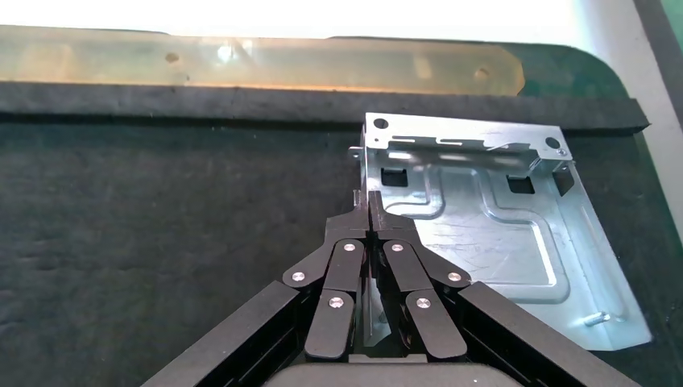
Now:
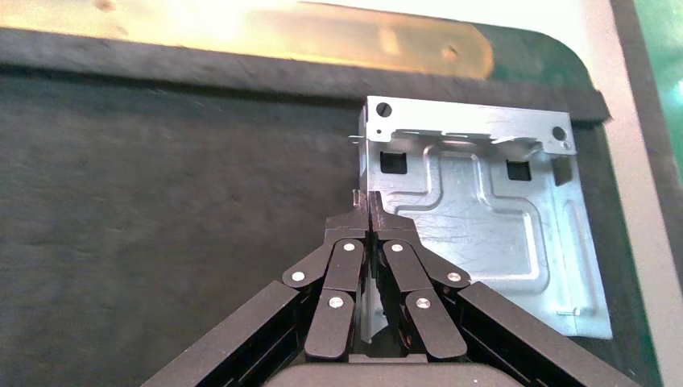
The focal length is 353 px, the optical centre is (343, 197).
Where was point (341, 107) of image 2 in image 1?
hidden
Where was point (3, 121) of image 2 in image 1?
[94, 163]
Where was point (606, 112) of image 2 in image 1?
[643, 118]
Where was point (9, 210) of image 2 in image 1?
[101, 240]
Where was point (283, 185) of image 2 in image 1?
[335, 207]
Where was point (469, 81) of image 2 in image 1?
[503, 99]
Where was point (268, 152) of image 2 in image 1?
[320, 177]
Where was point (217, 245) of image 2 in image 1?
[279, 264]
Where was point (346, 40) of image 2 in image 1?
[383, 70]
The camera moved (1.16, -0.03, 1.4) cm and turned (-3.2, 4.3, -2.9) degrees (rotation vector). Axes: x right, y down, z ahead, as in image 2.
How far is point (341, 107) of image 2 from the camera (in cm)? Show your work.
In image 1: hidden, so can't triangulate
Depth ≈ 19.7 cm
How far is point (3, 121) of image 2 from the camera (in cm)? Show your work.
In image 1: (94, 163)
Lens distortion: small
Corrected for the turn = (94, 163) rotated by (3.2, -4.3, 2.9) degrees = (52, 126)
Shift in x = 52 − 3 = 49 px
Pixels from centre = 52 − 343 = -291 px
Depth = (focal length × move right − pixels from centre × move ahead) / shift = (353 × 1.16 − (-291) × 1.4) / 49 = (409.48 − (-407.4)) / 49 = 816.88 / 49 = 16.7 cm
